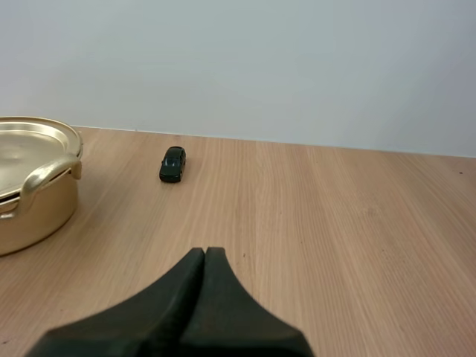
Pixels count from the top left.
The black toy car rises 21 millimetres from the table.
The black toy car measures 30 millimetres across.
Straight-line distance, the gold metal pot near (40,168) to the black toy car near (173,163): 163 millimetres.
